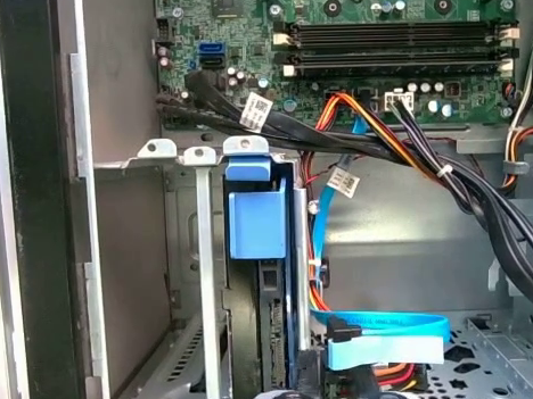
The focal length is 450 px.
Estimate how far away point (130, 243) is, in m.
0.258
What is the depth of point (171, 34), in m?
0.302
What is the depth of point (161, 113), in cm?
29.7
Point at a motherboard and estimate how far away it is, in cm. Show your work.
Position in the image: (380, 8)
Edges: (157, 20), (515, 20)
Span in pixels = 515 − 157 = 358 px
Physical span ≈ 24.0 cm
Depth = focal length × physical span / span in pixels = 450 × 24.0 / 358 = 30.2 cm
